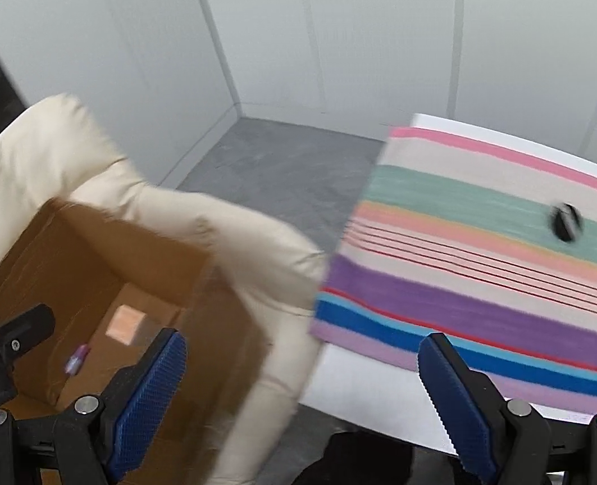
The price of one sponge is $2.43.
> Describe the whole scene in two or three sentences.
A white table covered with a multicoloured striped cloth stands on the right, with a small black object lying on it. On the left, a brown cardboard box holding a couple of small items rests against a cream padded seat or cushion. Dark gripper fingers with blue pads reach in from the bottom, and a grey floor and pale walls are visible behind.
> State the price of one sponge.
One sponge costs $2.43.
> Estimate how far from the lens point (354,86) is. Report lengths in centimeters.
108.4 centimetres
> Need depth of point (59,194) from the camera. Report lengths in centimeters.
46.5 centimetres
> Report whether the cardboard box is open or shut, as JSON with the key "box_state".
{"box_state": "open"}
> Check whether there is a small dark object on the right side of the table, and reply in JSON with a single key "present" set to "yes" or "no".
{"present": "yes"}
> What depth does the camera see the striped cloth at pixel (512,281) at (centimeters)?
38.3 centimetres
